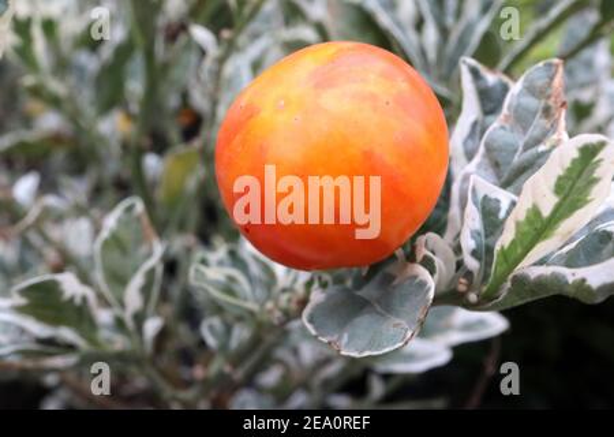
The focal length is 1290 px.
Under 4.8 centimeters from the camera, the green leaf with white margin seen at column 516, row 137?
A: No
B: Yes

A

How far from the camera would you say the twig seen at column 485, row 374 is?
A: 14.7 centimeters
B: 6.7 centimeters

A

Less than 4 centimeters between the lens and the round orange fruit?
A: No
B: Yes

A

Depth estimate for the spot at pixel column 482, row 206, please.
A: 10.1 centimeters
B: 6.9 centimeters

A

How far is the green leaf with white margin seen at column 516, row 137 away from the twig seen at column 485, row 374?
A: 9.6 centimeters
B: 4.9 centimeters

B

what is distance of the spot at pixel column 506, row 119 to the camera
A: 19.9 centimeters
B: 10.6 centimeters

B

